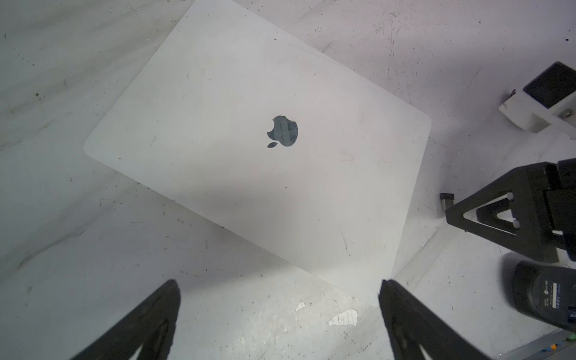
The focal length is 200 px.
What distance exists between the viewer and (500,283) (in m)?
0.228

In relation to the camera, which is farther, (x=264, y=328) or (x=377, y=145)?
(x=377, y=145)

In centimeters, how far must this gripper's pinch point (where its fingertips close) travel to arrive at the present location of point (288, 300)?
10.9

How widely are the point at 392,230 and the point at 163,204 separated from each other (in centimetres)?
22.5

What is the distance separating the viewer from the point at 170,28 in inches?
8.92

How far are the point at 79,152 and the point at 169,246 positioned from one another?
11.7 cm

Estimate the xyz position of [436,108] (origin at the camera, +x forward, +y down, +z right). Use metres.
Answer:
(0.265, -0.085, 0.201)

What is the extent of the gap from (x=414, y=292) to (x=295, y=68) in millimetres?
258

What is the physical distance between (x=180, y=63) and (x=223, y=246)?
182 mm

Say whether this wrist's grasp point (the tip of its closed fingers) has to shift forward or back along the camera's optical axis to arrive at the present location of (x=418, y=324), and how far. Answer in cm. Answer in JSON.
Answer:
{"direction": "back", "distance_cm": 2.3}

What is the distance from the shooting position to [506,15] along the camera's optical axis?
1.081 ft

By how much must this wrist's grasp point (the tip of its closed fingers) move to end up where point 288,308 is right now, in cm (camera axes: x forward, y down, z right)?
(9.2, 6.3, 0.5)

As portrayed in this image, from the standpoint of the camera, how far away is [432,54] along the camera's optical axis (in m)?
0.284

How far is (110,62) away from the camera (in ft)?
0.682

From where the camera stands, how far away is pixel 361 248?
195mm

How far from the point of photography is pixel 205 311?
6.92 inches

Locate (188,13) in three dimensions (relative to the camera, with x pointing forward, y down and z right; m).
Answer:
(0.227, -0.173, -0.106)

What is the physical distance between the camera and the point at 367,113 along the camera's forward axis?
0.753 feet

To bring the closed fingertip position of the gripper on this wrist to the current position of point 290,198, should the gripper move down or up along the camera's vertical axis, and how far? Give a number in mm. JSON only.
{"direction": "up", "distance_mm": 31}

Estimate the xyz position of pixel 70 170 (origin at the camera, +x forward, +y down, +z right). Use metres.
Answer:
(0.182, -0.006, -0.191)

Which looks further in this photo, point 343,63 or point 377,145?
point 343,63

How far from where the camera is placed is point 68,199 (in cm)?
17.7

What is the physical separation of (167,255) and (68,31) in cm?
23.9

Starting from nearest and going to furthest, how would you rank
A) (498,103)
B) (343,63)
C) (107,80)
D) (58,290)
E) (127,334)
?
(127,334) < (58,290) < (107,80) < (343,63) < (498,103)

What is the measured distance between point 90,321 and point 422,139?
35.7cm

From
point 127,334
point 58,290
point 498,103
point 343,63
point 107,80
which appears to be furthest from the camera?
point 498,103

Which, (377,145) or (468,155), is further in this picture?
(468,155)
